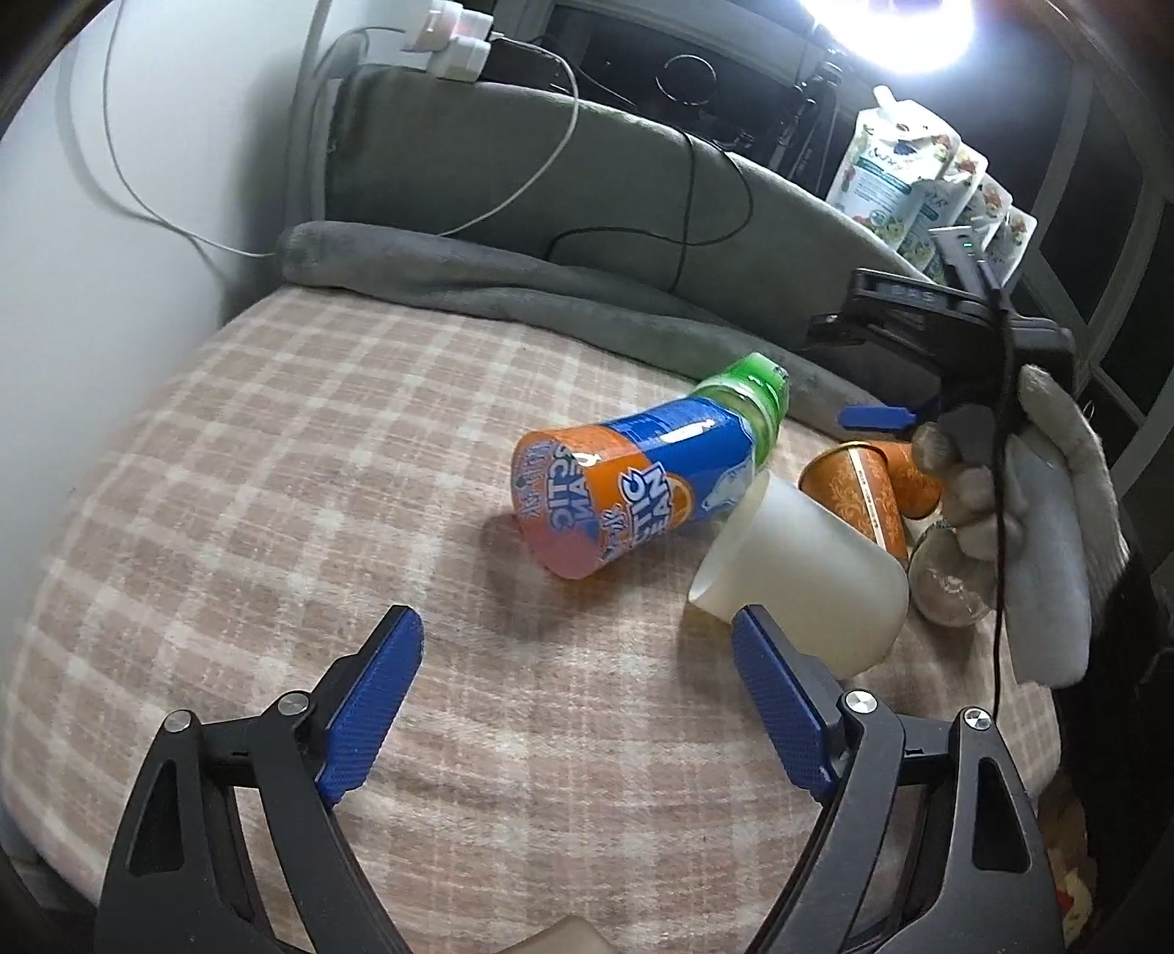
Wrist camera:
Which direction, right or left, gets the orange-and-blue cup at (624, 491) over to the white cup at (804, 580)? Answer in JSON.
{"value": "right"}
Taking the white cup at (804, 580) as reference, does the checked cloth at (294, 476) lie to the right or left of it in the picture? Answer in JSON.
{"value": "left"}
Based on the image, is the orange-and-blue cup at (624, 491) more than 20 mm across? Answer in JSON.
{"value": true}
